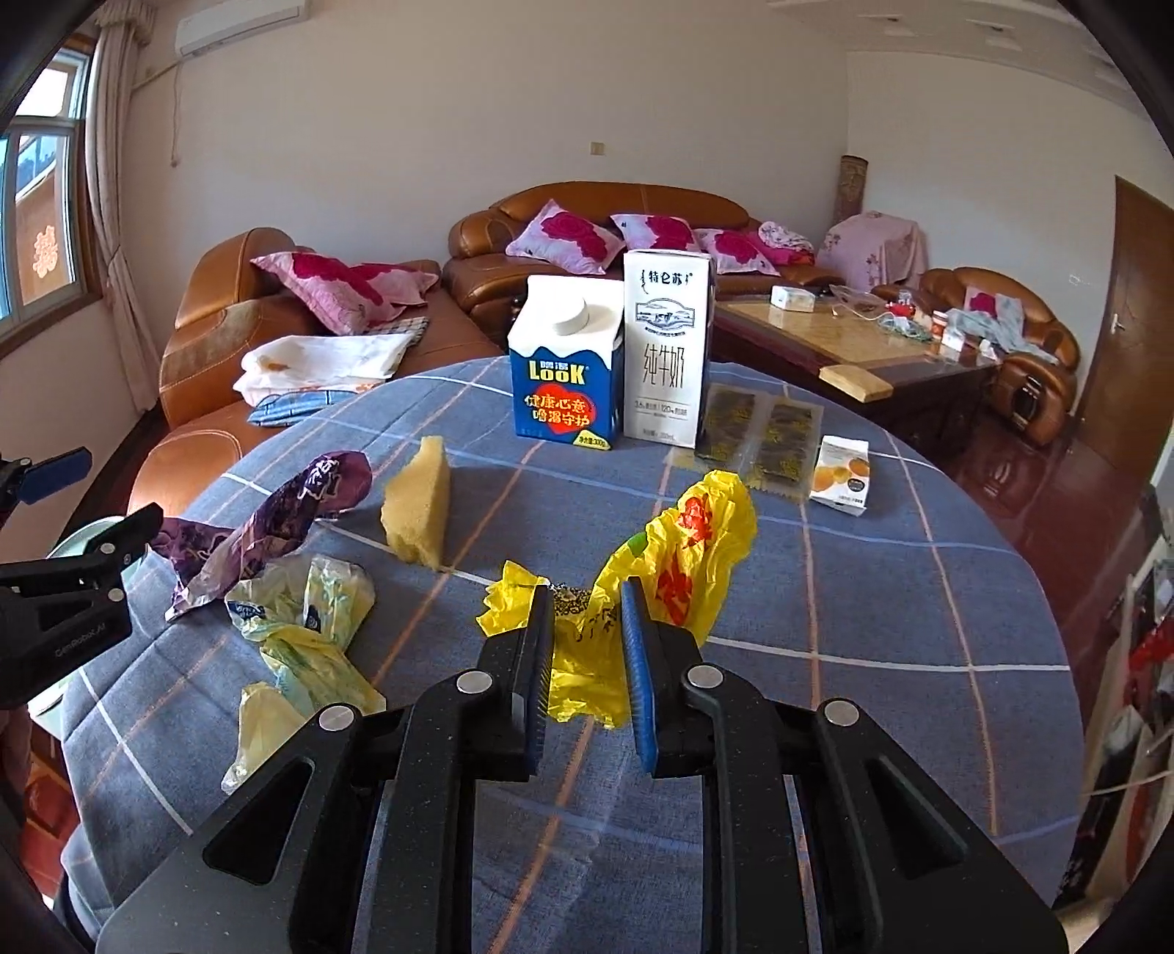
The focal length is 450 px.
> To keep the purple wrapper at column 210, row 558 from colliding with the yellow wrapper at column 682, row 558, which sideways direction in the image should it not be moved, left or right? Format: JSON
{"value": "right"}
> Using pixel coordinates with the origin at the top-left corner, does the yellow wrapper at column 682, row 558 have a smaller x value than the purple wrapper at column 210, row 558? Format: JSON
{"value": "no"}
